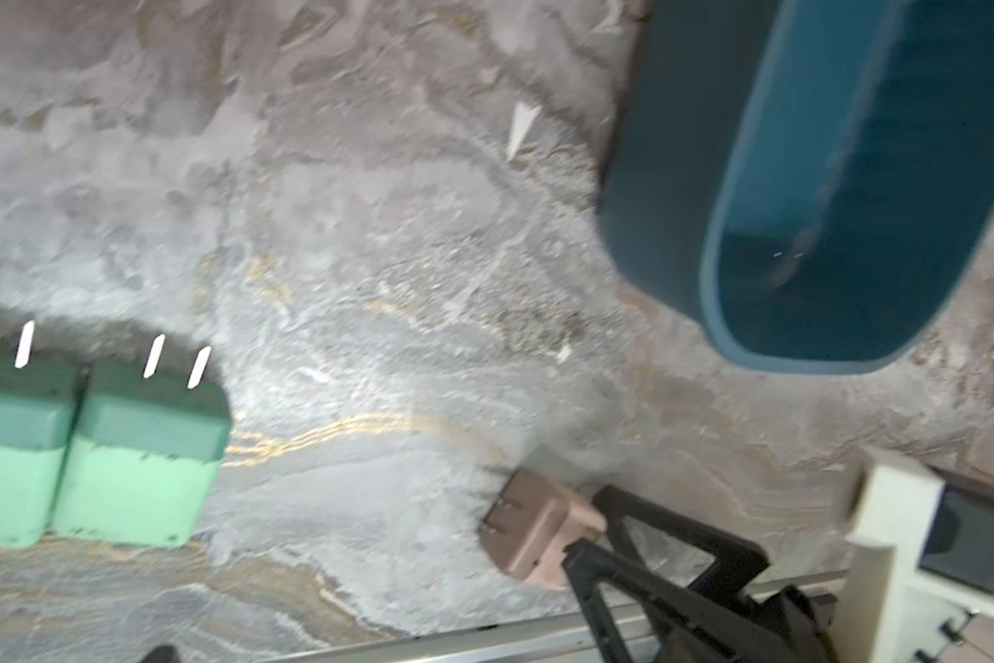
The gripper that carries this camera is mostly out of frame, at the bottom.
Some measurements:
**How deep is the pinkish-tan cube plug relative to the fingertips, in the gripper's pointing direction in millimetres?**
126

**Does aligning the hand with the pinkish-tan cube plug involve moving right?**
yes

